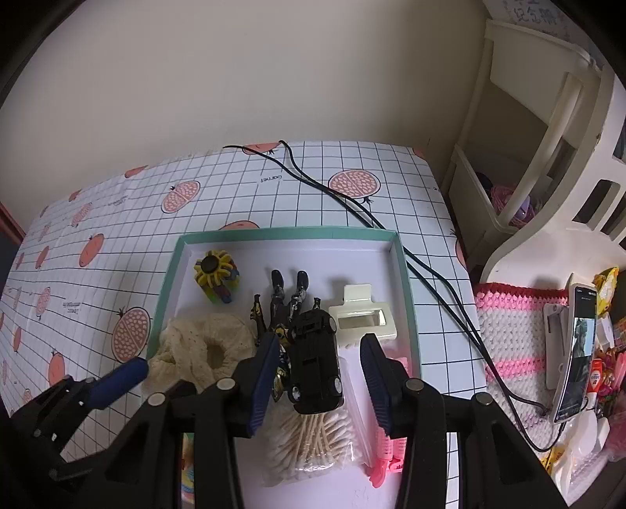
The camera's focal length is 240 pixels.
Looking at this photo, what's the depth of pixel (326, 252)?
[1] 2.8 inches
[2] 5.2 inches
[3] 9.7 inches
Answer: 3
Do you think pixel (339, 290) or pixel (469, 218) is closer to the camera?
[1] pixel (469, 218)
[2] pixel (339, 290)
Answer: 2
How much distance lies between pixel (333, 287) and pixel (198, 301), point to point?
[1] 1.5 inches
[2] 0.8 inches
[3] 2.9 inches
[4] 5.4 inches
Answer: 4
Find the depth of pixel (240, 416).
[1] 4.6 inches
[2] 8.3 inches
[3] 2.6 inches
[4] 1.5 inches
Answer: 3
